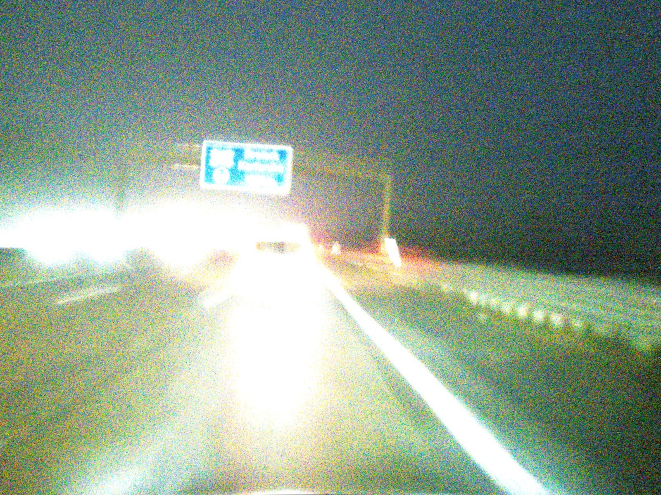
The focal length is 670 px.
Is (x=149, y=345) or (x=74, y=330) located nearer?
(x=149, y=345)

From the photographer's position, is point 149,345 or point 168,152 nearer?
point 149,345

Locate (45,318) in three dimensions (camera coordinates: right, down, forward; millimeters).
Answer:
(-5738, 1357, 13298)

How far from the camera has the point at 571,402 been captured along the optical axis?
274 inches

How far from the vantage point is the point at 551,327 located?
12.6 m

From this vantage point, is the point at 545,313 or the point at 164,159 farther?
the point at 164,159

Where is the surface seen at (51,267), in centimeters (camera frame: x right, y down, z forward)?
(-1284, 86, 3042)

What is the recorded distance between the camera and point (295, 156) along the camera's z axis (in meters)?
45.9

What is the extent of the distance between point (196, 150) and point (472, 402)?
40.9 metres

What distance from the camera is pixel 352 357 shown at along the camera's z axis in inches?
370

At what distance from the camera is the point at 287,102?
4530 centimetres

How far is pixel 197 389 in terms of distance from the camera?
22.8 feet

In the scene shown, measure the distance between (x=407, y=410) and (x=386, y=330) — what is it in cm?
588

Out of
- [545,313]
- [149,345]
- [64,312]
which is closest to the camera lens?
[149,345]

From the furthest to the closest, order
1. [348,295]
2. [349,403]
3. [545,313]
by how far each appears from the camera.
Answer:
[348,295] → [545,313] → [349,403]

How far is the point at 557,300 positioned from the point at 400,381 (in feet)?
20.1

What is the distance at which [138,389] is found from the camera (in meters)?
7.03

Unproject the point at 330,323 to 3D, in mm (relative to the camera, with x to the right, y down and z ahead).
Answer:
(0, 1433, 13276)

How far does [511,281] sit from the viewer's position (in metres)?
15.5

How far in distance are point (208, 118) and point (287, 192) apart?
23.6 ft

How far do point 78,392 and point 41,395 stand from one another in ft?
1.17

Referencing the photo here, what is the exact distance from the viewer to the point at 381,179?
4630cm

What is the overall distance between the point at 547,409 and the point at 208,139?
4115 cm
